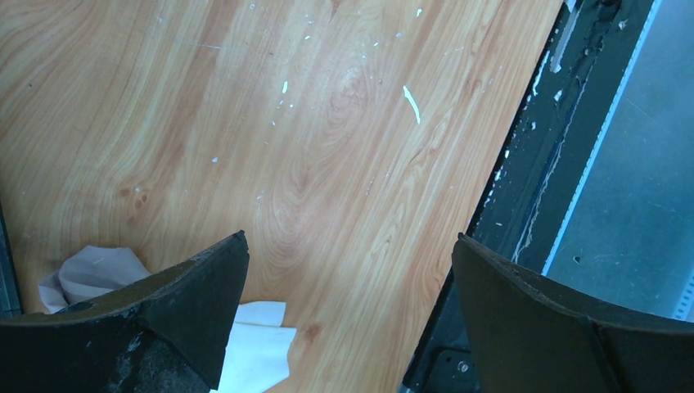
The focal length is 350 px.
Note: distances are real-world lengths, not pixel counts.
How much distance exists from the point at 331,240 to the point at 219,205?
0.09 metres

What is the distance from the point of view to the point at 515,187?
14.22 inches

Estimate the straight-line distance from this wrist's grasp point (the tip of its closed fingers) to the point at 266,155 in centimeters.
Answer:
13.1

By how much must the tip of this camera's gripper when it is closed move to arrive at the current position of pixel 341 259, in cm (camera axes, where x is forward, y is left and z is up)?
(14.7, 0.8, -3.2)

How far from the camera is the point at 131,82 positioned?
0.699ft

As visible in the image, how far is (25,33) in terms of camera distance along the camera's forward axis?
19.0 cm

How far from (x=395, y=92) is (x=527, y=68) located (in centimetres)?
14.7

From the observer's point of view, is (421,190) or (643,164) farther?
(643,164)

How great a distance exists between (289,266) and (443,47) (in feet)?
0.72

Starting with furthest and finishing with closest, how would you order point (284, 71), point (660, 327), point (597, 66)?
point (597, 66)
point (284, 71)
point (660, 327)

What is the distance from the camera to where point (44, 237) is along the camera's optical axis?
211mm

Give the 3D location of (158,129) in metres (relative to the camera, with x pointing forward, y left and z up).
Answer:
(0.224, 0.124, 0.045)

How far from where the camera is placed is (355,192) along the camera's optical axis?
289 millimetres

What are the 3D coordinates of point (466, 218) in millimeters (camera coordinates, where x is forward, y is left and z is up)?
(343, -109, -18)

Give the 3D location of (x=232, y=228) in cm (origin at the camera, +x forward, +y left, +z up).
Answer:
(25.5, 8.7, -2.1)

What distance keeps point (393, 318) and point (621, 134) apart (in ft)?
1.13

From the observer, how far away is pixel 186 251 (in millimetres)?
245

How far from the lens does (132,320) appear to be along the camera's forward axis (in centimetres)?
7.0

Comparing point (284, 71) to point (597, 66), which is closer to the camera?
point (284, 71)

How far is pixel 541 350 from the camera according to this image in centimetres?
8.0

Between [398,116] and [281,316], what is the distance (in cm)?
18.7

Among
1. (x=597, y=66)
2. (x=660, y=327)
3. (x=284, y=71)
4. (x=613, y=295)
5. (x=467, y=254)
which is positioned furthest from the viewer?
(x=613, y=295)

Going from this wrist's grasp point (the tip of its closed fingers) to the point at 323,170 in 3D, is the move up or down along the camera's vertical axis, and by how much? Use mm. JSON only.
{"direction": "up", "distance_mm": 40}

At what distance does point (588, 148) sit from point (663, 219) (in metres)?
0.21

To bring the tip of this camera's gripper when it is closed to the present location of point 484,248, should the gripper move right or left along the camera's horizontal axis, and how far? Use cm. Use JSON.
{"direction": "right", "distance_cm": 4.8}

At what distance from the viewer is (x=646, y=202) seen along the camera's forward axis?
0.46 m

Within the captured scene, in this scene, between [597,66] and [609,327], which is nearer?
[609,327]
